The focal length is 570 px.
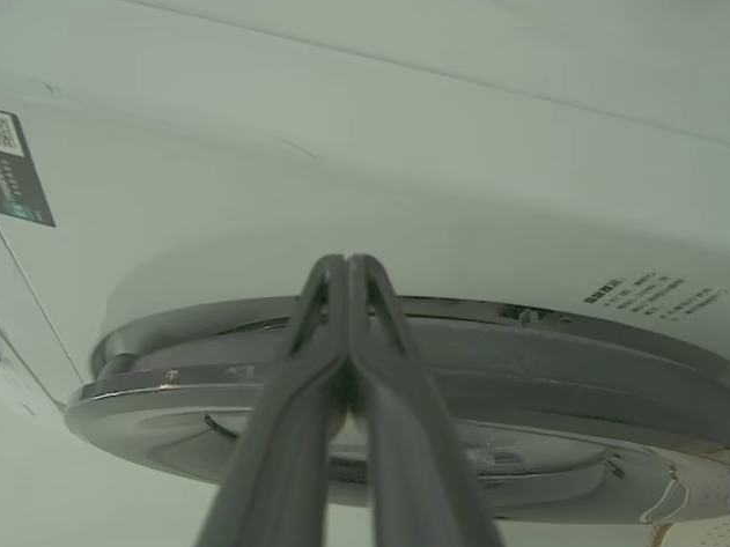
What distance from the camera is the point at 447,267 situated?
8.78 inches

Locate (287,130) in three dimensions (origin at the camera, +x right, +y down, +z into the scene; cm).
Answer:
(-2.4, -4.5, 17.3)

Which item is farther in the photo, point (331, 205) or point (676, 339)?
point (676, 339)

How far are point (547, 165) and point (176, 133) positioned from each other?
122mm

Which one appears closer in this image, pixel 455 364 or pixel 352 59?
pixel 352 59

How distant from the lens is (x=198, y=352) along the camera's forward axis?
0.249 m

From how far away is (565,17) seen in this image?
0.780ft

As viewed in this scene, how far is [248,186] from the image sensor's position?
0.186 meters

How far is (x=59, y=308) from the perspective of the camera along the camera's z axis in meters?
0.279

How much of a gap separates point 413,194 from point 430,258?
1.53 inches

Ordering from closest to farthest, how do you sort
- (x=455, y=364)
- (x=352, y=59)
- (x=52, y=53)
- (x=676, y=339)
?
(x=52, y=53) → (x=352, y=59) → (x=455, y=364) → (x=676, y=339)

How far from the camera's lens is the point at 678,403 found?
0.258 metres

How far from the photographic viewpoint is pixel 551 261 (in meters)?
0.218

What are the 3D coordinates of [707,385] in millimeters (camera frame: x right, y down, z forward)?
(159, 52, 273)

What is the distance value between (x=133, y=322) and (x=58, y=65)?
0.151 meters

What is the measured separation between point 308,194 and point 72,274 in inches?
5.16

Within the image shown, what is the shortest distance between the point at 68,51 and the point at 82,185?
0.046 metres

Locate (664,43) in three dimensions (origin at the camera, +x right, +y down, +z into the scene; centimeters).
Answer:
(13.0, -10.1, 25.0)

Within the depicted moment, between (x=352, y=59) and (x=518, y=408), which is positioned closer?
(x=352, y=59)

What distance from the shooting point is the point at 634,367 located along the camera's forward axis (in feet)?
0.829

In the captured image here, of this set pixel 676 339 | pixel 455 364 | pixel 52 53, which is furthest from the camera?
pixel 676 339

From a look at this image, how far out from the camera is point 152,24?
0.176 meters

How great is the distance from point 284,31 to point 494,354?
147mm
